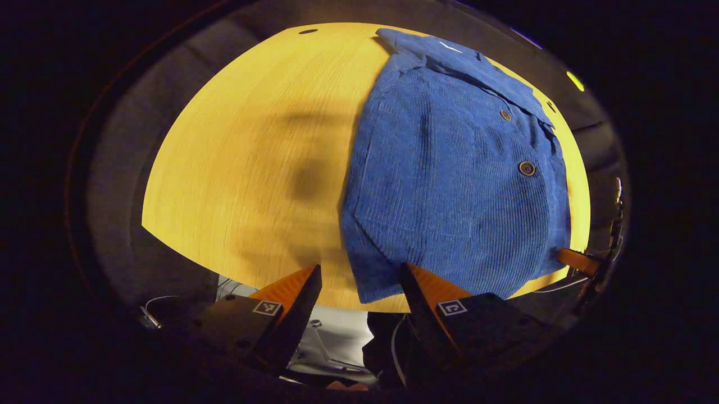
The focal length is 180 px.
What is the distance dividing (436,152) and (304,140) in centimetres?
13.5

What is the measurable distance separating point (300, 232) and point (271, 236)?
0.031 metres

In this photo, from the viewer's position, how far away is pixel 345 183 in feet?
0.530

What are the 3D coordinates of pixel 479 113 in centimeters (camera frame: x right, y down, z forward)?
(16.4, -14.5, 17.0)

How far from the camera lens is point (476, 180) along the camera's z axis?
0.519 feet

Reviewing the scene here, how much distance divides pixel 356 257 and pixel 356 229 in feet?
0.092

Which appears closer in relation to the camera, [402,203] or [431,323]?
[431,323]

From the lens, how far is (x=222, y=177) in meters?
0.166

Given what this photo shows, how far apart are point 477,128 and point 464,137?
3.4 centimetres

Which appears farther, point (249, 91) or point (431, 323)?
point (249, 91)

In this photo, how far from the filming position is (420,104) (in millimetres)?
170

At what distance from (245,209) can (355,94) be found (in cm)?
19.4

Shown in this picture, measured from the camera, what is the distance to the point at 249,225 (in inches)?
6.20

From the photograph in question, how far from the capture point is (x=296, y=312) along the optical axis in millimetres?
84

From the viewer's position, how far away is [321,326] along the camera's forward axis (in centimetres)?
81.1

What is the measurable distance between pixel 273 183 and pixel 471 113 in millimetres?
257

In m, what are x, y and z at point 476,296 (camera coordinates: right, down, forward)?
(0.067, 0.058, 0.073)

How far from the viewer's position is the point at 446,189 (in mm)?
158

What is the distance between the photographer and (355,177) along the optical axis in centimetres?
15.8

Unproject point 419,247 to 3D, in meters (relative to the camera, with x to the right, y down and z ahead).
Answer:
(0.054, 0.040, 0.147)
